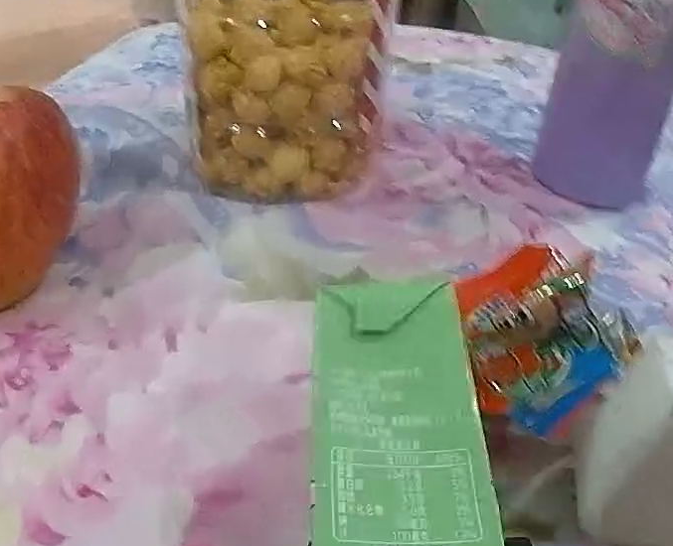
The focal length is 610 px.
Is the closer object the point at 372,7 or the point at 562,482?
the point at 562,482

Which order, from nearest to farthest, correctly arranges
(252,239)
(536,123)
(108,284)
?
(108,284) < (252,239) < (536,123)

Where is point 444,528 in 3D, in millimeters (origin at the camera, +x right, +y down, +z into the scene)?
(17, 42, 93)

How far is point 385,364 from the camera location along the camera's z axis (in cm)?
12.2

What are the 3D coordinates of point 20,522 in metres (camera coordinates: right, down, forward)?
(-0.085, 0.060, 0.136)

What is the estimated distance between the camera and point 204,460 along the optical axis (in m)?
0.157

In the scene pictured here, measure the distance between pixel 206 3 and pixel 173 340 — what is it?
13.1 centimetres

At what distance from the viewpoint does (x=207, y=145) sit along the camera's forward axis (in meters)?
0.270

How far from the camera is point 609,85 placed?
0.259 m

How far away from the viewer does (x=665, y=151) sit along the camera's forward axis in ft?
1.215

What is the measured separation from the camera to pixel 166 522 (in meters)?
0.141

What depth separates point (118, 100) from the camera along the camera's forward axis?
0.367m

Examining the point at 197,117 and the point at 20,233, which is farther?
the point at 197,117

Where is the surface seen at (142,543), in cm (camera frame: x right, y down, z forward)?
(-4.9, 6.4, 13.5)

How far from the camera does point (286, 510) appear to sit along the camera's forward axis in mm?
146

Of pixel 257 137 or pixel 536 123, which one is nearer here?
pixel 257 137

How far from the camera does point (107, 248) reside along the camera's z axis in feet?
0.786

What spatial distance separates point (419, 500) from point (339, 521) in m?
0.014

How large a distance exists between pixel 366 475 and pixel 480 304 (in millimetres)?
100

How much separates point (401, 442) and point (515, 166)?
0.244m

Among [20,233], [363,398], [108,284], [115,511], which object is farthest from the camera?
[108,284]

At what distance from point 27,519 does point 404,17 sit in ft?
8.390

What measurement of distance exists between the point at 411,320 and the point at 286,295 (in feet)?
0.314
